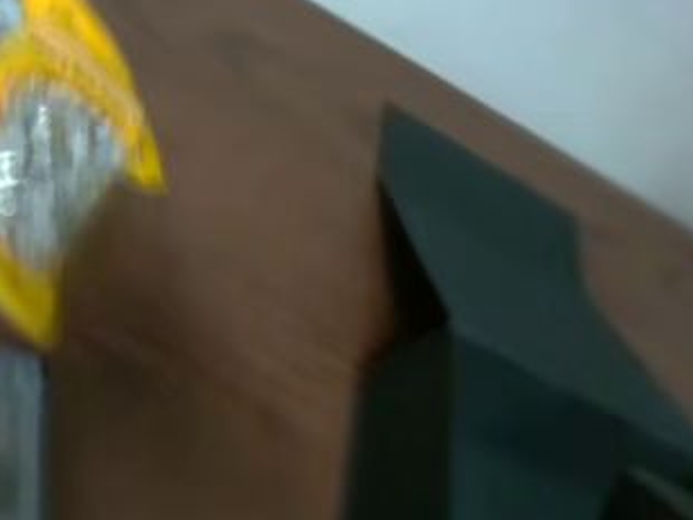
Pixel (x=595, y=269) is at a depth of 63.0cm.
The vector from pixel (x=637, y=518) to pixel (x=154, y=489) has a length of 27.0cm.
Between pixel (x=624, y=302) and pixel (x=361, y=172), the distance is 26.6cm.
